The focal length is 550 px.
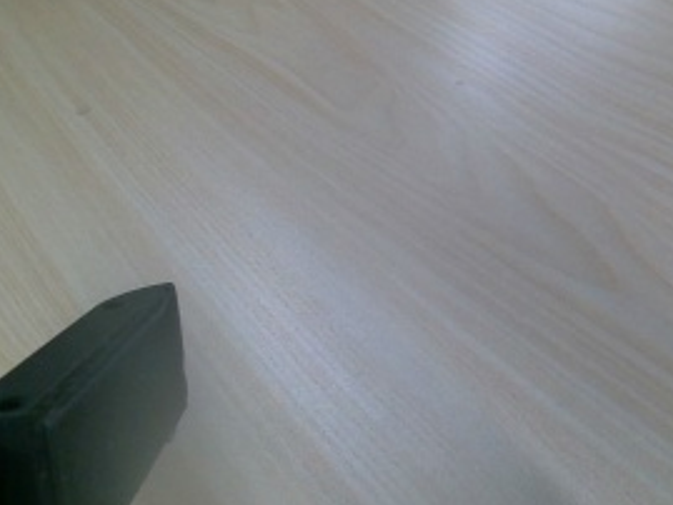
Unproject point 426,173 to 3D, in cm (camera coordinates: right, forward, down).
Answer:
(3.4, 20.5, -3.0)

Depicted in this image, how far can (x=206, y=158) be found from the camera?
22.0 cm

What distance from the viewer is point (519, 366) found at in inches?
6.15

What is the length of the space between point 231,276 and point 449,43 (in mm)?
152

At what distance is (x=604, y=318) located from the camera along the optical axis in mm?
162

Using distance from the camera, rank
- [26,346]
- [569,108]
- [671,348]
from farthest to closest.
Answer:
[569,108] → [26,346] → [671,348]

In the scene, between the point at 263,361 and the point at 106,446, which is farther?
the point at 263,361

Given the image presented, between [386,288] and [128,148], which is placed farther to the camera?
[128,148]

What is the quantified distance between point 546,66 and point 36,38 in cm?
24.4

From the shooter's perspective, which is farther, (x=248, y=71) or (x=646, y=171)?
(x=248, y=71)

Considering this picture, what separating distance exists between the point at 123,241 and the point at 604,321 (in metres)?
0.164

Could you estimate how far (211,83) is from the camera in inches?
9.75

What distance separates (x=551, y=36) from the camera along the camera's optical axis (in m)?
0.250

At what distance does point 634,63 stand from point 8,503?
0.871 feet

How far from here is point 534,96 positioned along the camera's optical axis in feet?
0.742

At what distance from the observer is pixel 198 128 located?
23.1cm

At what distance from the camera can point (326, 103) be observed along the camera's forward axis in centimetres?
23.4

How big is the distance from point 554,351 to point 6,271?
7.22 inches

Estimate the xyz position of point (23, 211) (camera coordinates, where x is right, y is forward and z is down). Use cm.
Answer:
(-11.5, 21.1, -1.5)

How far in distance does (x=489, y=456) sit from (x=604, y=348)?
0.049m

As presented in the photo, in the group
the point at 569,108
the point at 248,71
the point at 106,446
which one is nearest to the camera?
the point at 106,446

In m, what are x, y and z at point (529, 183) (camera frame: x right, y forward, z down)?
(0.072, 0.198, -0.026)

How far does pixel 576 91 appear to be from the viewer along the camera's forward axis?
22.6cm
